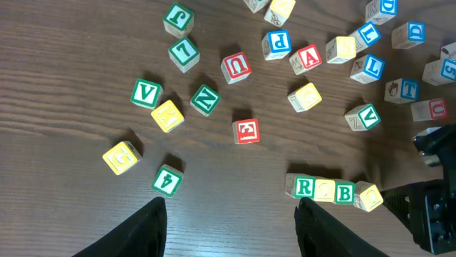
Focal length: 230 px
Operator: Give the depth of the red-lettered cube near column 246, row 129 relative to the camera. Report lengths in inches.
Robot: 12.0 in
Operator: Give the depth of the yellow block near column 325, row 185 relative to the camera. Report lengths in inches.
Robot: 12.6 in
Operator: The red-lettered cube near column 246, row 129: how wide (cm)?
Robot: 3.3 cm
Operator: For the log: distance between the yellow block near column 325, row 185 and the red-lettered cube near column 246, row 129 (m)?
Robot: 0.135 m
